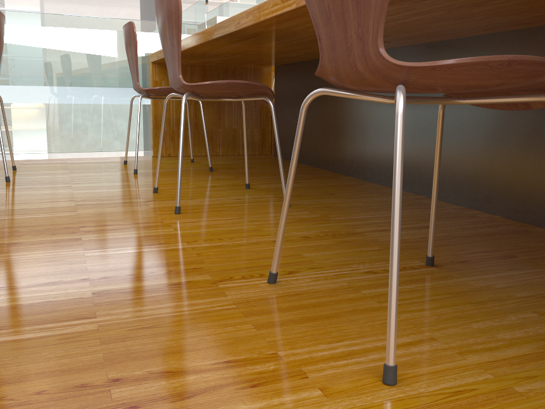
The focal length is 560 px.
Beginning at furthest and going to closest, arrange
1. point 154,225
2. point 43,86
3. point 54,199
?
point 43,86
point 54,199
point 154,225

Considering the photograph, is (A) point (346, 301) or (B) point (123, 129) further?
(B) point (123, 129)

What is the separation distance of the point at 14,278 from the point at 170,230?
18.4 inches

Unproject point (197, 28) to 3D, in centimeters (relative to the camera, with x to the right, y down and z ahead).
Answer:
(-46, -108, 342)

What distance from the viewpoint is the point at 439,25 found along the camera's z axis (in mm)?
1555

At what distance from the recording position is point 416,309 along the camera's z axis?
946 millimetres

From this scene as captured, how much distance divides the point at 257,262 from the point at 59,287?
0.40 m

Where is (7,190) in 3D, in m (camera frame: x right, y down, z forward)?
(-0.99, -0.05, 2.11)

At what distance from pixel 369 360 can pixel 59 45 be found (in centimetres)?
291

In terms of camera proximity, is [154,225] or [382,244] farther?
[154,225]

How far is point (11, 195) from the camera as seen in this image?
2003 millimetres

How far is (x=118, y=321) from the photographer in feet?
2.90

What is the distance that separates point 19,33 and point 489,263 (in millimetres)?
2773

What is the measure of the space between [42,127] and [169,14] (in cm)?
175

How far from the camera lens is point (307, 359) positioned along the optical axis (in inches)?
29.9

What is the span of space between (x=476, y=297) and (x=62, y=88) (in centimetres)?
277

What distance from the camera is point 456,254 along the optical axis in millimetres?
1286

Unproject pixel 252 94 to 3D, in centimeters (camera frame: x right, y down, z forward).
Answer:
(-7, -37, 186)

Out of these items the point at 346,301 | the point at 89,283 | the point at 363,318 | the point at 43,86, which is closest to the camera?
the point at 363,318

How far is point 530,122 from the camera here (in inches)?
62.5

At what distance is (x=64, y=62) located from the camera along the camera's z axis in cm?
314

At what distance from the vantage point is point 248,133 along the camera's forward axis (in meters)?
3.57
